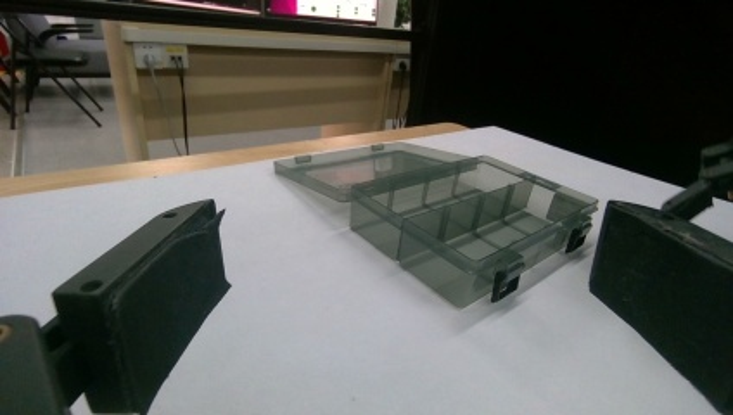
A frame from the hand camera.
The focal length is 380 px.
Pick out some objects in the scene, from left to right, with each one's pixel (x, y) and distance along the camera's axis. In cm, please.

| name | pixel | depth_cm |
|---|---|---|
| black chair | [30, 52] | 245.3 |
| wooden desk | [56, 180] | 40.4 |
| white power outlet | [158, 56] | 129.2 |
| wooden desk | [235, 80] | 144.7 |
| white power outlet | [400, 63] | 171.1 |
| gray transparent plastic box | [467, 230] | 34.5 |

